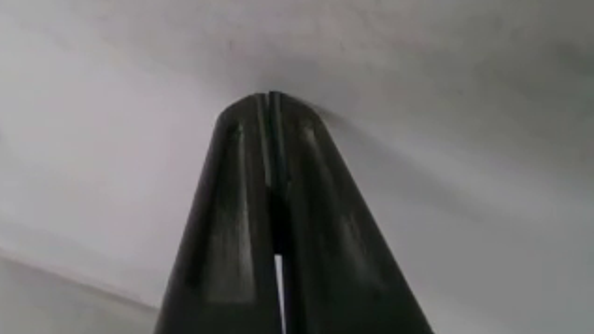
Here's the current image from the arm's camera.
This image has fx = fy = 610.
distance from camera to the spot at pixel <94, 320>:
83.0 cm
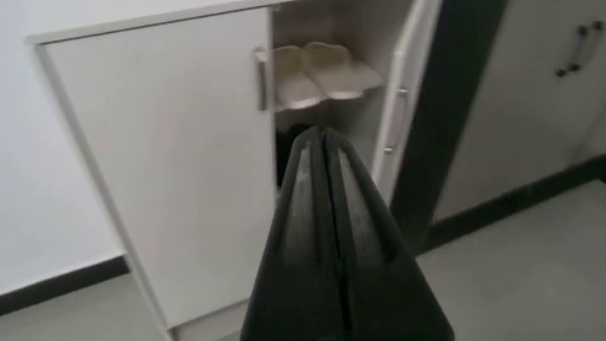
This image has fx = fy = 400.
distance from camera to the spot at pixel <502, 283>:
114.4 cm
